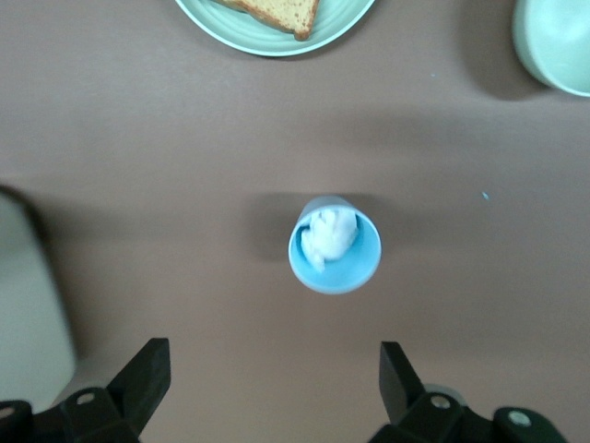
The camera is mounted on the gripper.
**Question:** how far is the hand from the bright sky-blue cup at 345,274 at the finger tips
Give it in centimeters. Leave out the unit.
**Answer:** 17.1

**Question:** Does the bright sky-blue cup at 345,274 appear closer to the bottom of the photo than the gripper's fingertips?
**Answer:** no

